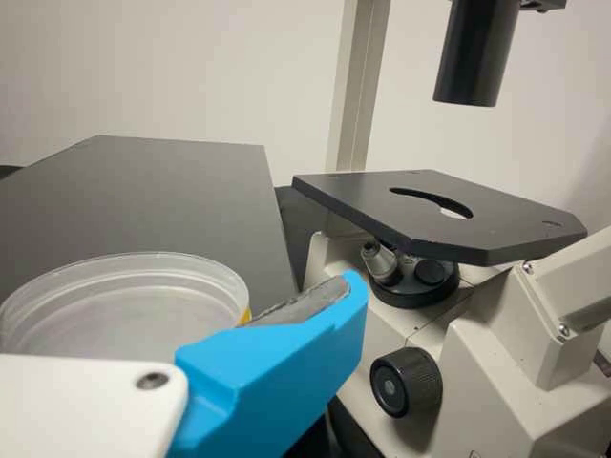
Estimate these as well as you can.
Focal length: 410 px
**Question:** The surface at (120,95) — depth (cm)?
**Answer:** It's 95.7 centimeters away.

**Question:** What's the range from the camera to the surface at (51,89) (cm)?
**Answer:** Close to 94.5 centimeters.

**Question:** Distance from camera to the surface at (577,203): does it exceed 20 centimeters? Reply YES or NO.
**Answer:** YES

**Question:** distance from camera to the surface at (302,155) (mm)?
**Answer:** It's 1028 millimeters away.

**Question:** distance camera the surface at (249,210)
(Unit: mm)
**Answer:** Maybe 356 millimeters.

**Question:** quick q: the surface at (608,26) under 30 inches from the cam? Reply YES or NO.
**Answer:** YES

